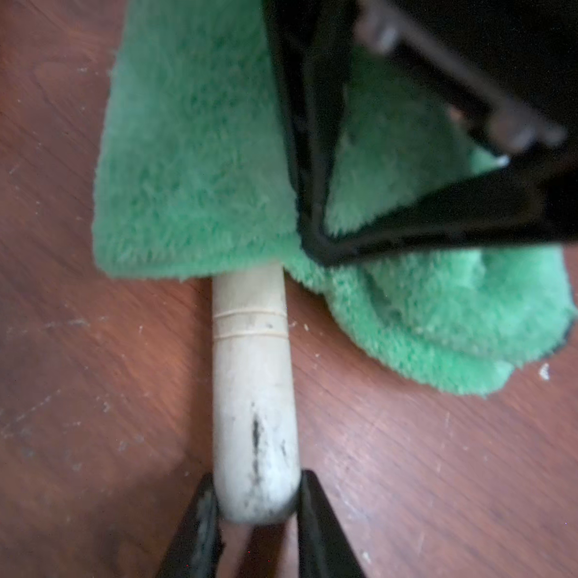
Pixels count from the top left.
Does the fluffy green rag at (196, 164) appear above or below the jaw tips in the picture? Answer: above
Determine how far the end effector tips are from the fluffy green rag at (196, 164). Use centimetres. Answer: 8.4
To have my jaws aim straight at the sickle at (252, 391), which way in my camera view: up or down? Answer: up
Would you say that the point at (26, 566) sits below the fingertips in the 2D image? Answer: yes
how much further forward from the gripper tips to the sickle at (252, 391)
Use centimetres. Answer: 0.5
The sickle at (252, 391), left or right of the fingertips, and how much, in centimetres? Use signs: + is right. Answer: -0.2
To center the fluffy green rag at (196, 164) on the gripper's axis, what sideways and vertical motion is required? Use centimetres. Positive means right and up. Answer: (-1.6, 7.9)
